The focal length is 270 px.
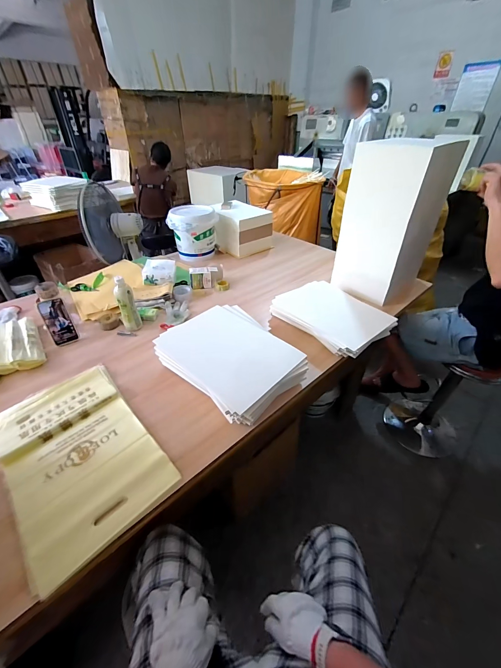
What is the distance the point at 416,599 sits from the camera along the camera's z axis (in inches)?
42.98

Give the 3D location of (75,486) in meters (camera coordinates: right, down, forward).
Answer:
(-0.388, 0.335, 0.612)

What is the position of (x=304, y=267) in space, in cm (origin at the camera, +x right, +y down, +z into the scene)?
(26.5, -33.5, 134.6)

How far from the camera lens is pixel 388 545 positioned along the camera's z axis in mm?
1208

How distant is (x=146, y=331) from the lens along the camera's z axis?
1.047m

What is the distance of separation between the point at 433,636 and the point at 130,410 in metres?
1.327

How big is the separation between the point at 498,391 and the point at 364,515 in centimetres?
124.0

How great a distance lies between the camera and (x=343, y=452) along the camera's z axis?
4.807 ft

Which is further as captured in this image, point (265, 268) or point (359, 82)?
point (359, 82)

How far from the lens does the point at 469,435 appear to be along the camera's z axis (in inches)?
61.02

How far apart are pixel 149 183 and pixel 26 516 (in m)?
2.370

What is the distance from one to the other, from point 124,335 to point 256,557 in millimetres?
1027

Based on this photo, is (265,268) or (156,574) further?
(265,268)

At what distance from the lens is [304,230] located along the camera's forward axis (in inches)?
94.64

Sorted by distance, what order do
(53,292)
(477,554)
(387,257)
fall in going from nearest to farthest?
(53,292) → (387,257) → (477,554)

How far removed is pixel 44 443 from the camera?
0.673m

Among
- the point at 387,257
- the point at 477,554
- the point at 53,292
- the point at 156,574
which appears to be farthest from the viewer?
the point at 477,554

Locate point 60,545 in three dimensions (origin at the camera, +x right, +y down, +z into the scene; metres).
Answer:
(-0.360, 0.398, 0.528)

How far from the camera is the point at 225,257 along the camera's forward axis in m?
1.554

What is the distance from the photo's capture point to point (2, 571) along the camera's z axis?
1.621 feet

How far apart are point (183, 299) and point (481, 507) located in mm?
1654

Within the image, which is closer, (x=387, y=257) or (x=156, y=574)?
(x=156, y=574)

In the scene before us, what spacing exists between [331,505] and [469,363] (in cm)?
88.9
